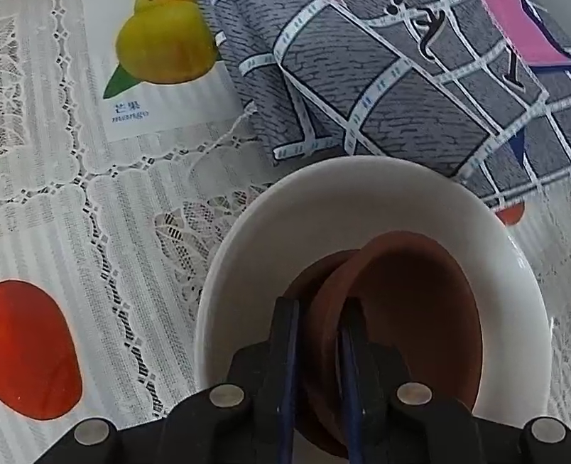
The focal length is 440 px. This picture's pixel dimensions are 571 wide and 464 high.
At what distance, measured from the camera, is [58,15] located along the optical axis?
0.181 meters

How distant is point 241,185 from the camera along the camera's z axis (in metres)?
0.183

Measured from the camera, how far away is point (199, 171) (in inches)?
7.11

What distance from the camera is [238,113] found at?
7.72 inches

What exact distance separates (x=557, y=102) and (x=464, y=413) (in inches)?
9.87

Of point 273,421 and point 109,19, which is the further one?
point 109,19

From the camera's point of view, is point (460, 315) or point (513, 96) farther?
point (513, 96)

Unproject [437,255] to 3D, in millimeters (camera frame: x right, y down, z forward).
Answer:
(45, 7, 125)

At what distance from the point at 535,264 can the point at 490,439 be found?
0.611ft

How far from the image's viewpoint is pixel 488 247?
0.481 feet

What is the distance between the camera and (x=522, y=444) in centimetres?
6.3

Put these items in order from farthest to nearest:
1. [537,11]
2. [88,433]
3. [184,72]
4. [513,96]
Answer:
[537,11], [513,96], [184,72], [88,433]

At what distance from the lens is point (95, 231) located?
0.159 metres

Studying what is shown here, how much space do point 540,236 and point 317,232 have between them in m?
0.170

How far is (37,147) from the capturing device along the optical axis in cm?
16.2

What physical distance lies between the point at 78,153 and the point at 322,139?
10.4cm

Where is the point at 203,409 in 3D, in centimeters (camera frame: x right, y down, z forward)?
(-1.5, 3.2, 7.4)

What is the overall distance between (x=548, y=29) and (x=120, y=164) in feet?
0.983

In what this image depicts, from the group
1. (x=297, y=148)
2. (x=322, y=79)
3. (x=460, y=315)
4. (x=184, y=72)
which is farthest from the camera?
(x=184, y=72)

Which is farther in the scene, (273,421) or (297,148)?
(297,148)

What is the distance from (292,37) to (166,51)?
0.244 ft

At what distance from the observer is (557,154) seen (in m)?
0.227

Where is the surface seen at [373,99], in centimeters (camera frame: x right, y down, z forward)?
(3.0, -4.6, 14.6)
